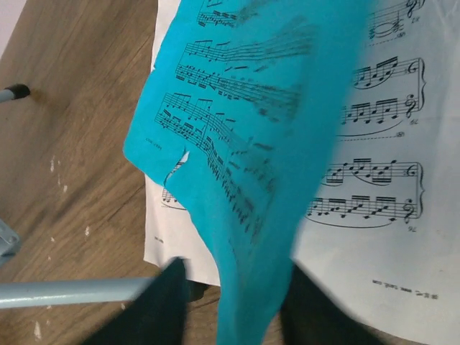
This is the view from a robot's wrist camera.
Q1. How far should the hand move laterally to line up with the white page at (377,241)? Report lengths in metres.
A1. 0.068 metres to the right.

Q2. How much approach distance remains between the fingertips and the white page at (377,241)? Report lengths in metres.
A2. 0.034 metres.

